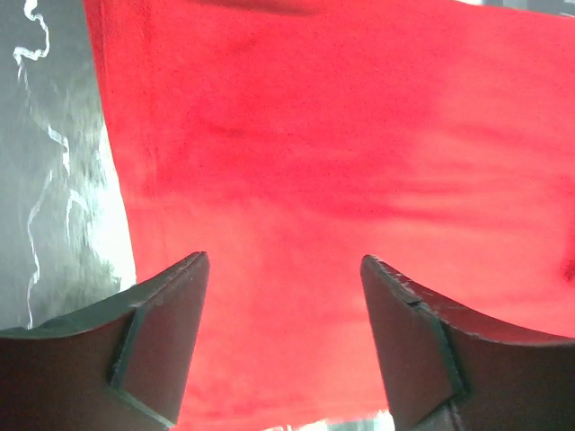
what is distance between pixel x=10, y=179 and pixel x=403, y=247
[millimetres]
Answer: 283 millimetres
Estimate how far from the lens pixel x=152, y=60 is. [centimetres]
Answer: Maybe 20.5 centimetres.
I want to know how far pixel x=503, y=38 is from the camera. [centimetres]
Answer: About 23.7 centimetres from the camera.
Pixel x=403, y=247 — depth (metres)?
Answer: I'd estimate 0.289 metres.
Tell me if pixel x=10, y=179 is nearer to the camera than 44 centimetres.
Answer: yep
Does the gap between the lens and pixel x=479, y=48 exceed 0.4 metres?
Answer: nope
